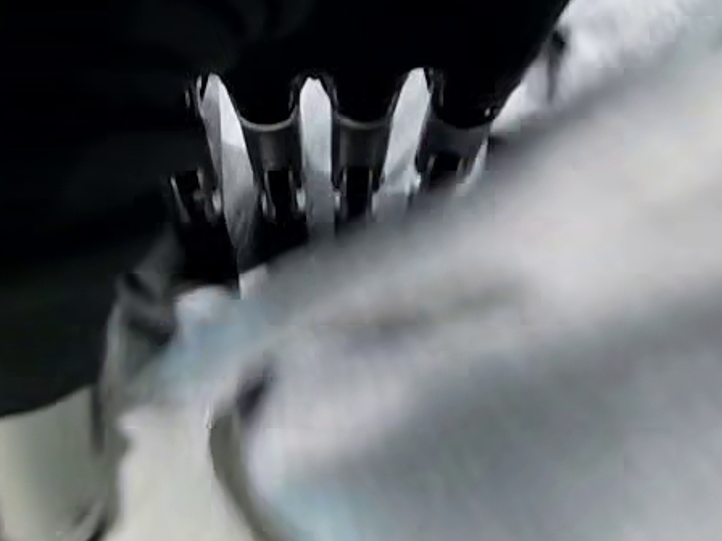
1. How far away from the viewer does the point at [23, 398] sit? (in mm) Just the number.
100
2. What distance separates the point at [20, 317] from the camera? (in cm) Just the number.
9
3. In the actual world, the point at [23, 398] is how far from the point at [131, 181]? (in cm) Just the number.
6
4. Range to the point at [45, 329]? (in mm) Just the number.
91
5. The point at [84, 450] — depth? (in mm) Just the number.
119
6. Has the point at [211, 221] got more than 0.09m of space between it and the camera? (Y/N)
Y
